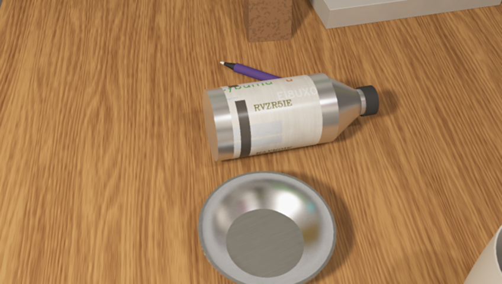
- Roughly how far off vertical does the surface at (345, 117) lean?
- 18 degrees
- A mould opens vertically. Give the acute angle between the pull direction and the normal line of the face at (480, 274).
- 89 degrees
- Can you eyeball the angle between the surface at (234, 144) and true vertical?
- 11 degrees
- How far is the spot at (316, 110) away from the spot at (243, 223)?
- 4.8 in
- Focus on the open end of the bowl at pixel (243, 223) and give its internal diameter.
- 4.3 in
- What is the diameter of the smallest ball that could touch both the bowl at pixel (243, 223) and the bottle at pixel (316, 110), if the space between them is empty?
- 1.0 in
